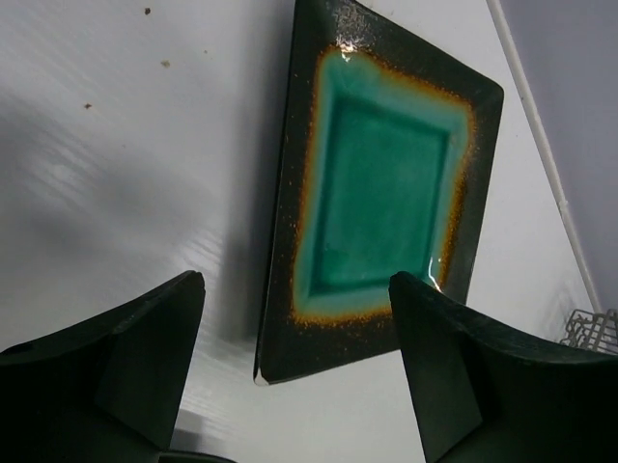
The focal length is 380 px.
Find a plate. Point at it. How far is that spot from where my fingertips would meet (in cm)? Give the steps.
Where the fingertips would meet: pixel (296, 278), depth: about 14.9 cm
Plate: pixel (391, 124), depth: about 24.7 cm
Ahead = object depth - fingertip depth = 24.7 - 14.9 = 9.8 cm
Right of the fingertips: about 5.8 cm
Down from the fingertips: about -9.0 cm
Straight-line distance = sqrt(ahead^2 + right^2 + down^2) = sqrt(9.8^2 + 5.8^2 + (-9.0)^2) = 14.5 cm
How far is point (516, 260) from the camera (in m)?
0.436
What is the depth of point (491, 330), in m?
0.086
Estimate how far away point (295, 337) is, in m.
0.215
